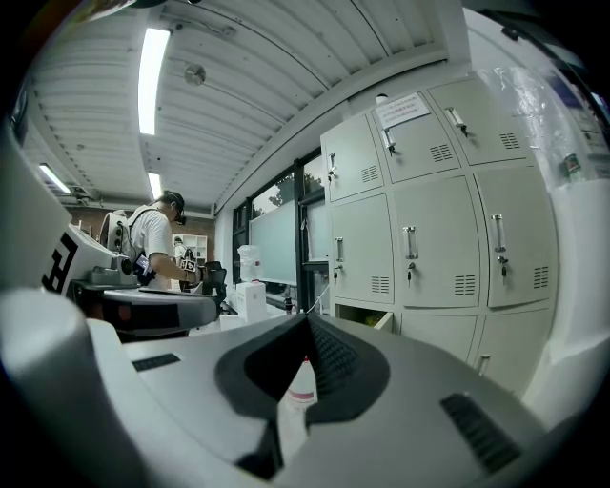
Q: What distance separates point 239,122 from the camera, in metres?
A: Roughly 1.47 m.
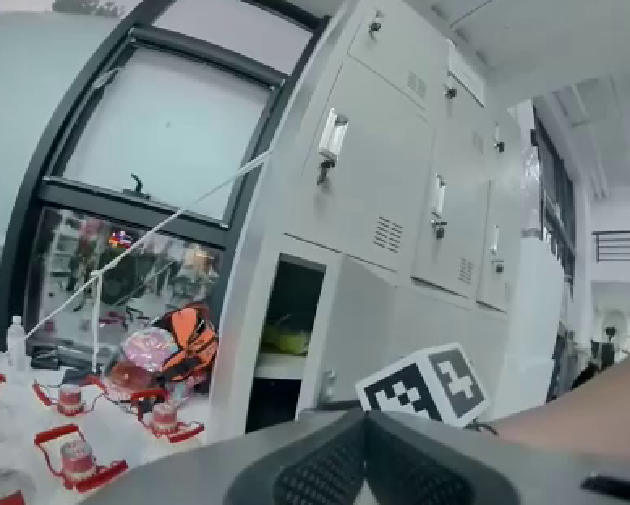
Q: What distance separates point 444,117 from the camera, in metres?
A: Roughly 0.62 m.
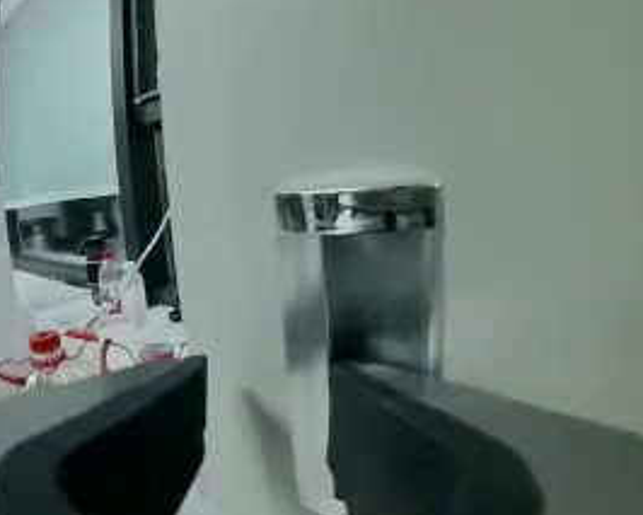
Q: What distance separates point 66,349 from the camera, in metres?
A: Roughly 0.69 m.
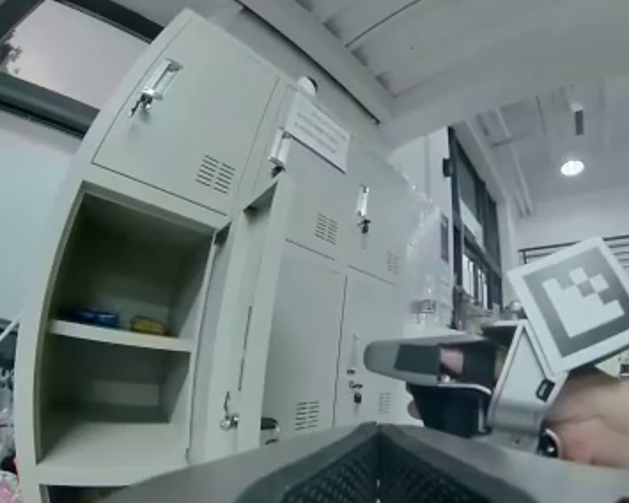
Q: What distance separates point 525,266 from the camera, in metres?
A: Roughly 0.12 m.
